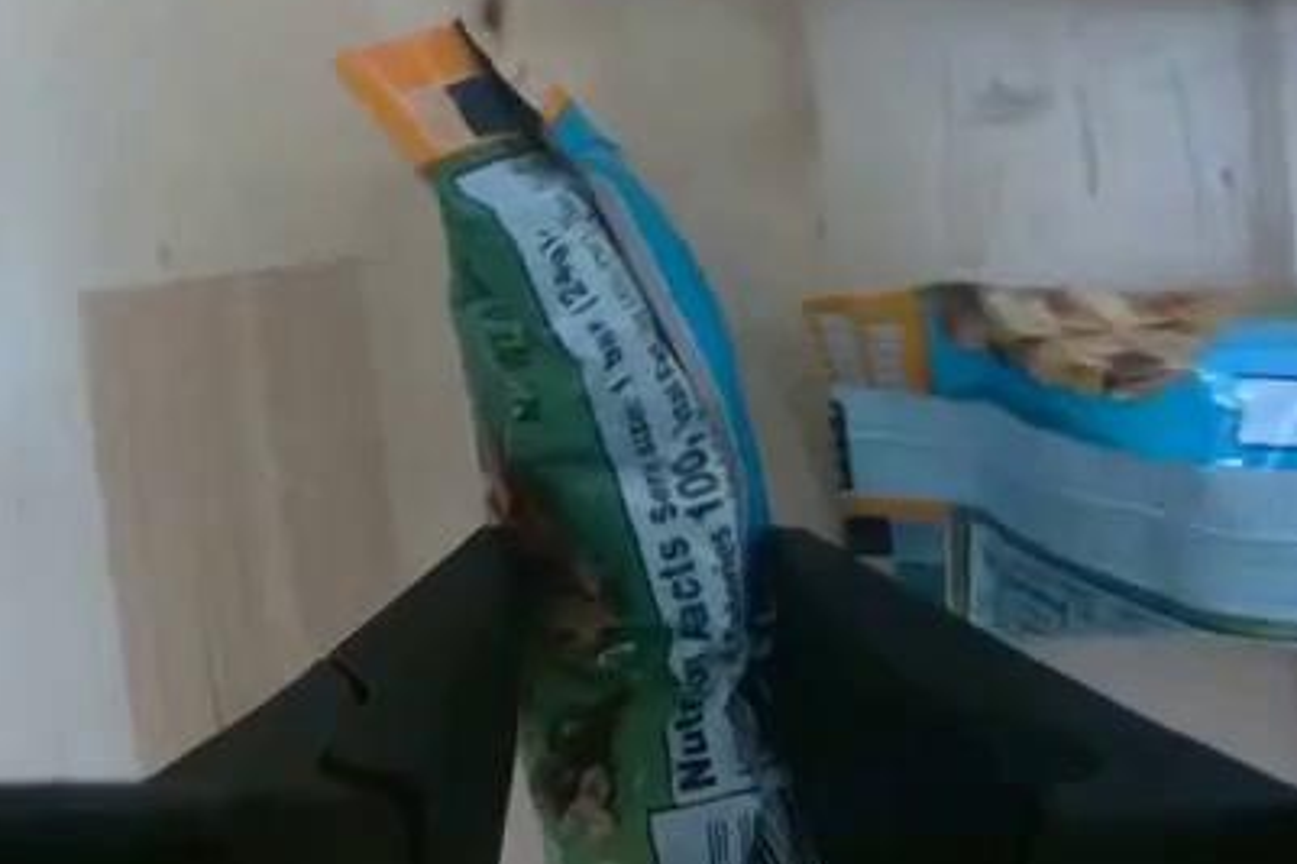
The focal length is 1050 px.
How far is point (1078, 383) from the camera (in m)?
0.085
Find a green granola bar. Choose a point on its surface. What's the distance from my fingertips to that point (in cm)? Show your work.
Where the fingertips would meet: at (647, 569), depth ≈ 10.9 cm
Green granola bar: at (603, 499), depth ≈ 9.1 cm
Forward = object depth − fingertip depth = 9.1 − 10.9 = -1.8 cm
Right of the fingertips ≈ -0.6 cm
Down from the fingertips ≈ -0.9 cm
Straight-line distance = √(forward² + right² + down²) = √((-1.8)² + (-0.6)² + (-0.9)²) = 2.1 cm
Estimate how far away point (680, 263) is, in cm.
9.6
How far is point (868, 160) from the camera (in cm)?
10.9
